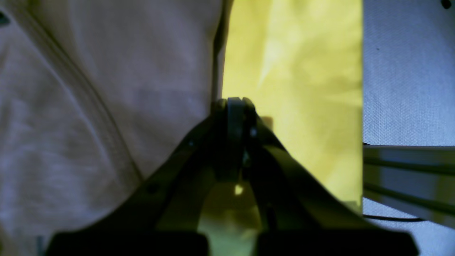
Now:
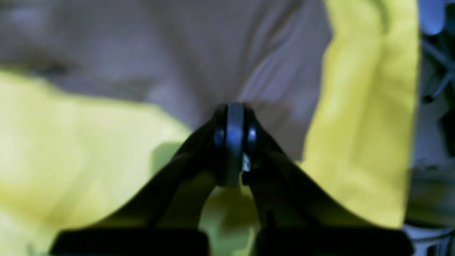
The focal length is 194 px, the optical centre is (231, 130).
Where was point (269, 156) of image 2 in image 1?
on the gripper
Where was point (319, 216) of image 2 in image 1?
on the gripper
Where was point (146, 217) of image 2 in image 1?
on the gripper
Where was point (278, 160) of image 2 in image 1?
on the gripper
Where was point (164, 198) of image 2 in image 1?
on the gripper
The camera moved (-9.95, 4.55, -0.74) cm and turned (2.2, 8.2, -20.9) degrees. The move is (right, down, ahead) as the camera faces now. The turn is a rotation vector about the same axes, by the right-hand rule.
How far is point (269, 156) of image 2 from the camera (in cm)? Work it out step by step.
Same point in image 1: it moves with the camera, so can't triangulate
Depth by eye ≈ 7.7 cm
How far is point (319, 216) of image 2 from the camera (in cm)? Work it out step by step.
Same point in image 1: it moves with the camera, so can't triangulate
Depth by eye ≈ 5.3 cm
